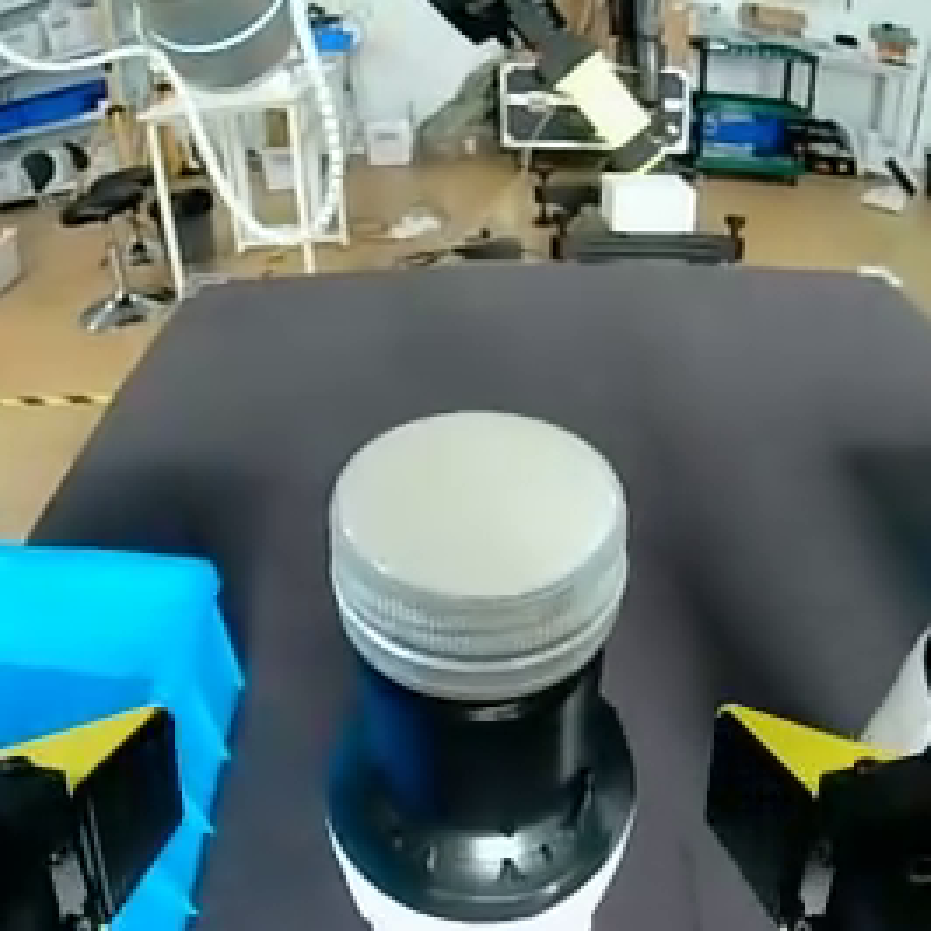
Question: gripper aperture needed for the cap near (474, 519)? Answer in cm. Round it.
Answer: Approximately 4 centimeters

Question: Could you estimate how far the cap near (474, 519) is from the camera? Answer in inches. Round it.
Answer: Approximately 4 inches

